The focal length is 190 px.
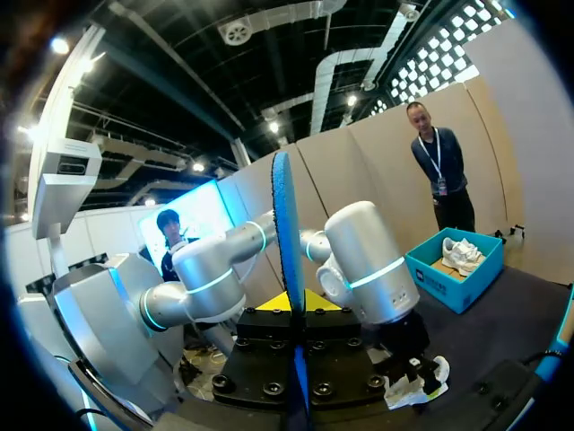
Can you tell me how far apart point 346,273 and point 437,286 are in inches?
20.80

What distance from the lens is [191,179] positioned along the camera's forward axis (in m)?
5.109

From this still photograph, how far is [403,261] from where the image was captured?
0.245 metres

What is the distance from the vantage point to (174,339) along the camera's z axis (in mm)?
385

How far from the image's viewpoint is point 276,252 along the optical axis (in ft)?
6.937

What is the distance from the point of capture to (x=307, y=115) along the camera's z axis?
18.225ft

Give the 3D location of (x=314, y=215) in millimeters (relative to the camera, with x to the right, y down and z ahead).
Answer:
(152, -50, 1946)

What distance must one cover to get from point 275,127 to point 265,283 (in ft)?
16.292

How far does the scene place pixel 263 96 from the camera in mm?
4283

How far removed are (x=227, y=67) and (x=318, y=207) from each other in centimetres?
367.1

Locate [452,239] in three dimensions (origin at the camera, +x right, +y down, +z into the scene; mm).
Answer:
(740, 90, 691)

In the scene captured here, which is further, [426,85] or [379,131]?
[426,85]

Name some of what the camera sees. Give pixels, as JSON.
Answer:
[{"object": "edge-on insole", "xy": [289, 268]}]

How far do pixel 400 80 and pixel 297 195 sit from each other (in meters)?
4.975

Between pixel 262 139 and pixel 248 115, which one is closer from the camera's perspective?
pixel 248 115

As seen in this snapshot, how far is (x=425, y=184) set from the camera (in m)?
1.735

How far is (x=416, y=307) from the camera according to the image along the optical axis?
22.59 inches

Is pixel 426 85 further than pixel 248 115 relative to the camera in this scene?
No
